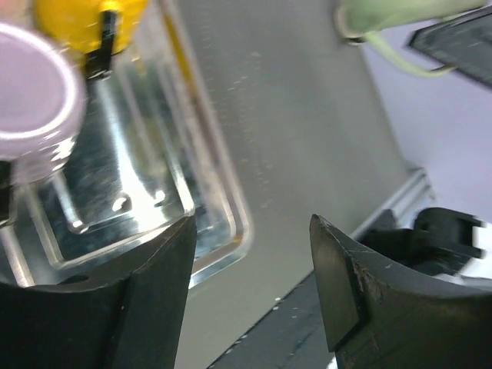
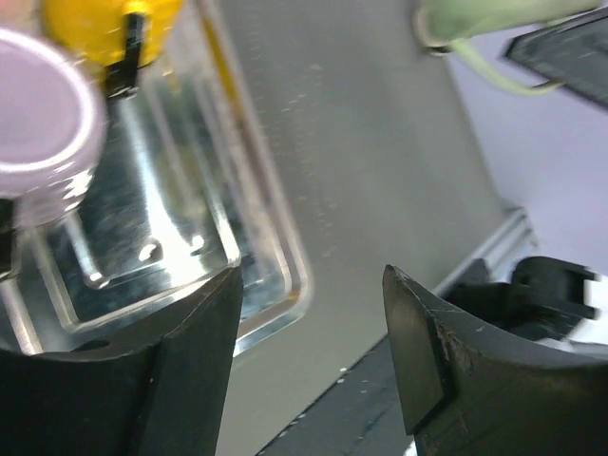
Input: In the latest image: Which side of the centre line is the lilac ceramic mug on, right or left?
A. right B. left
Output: B. left
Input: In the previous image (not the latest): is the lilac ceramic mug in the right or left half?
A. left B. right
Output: A. left
